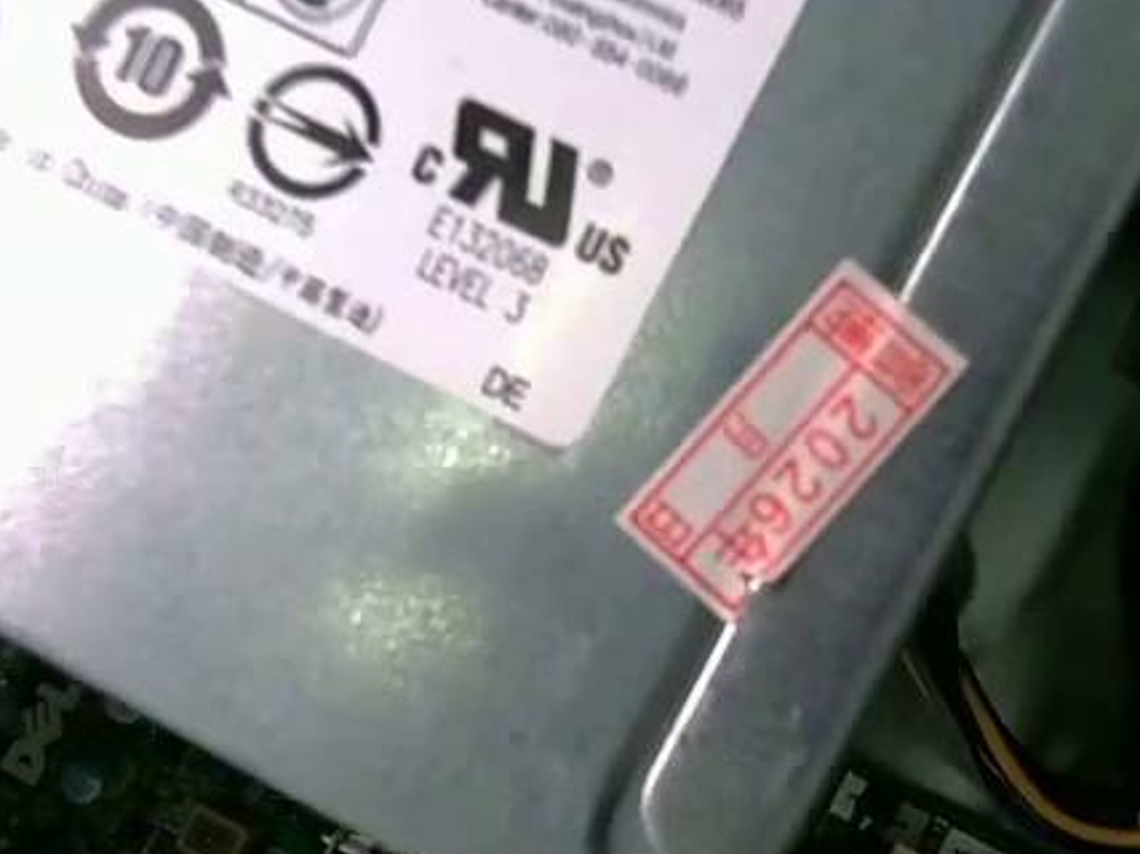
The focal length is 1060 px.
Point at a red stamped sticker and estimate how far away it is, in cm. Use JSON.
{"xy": [820, 409], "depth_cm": 4.5}
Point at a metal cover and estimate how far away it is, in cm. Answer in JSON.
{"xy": [364, 591], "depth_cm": 4.6}
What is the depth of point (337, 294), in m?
0.05
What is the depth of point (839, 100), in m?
0.04
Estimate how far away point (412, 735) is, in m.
0.05
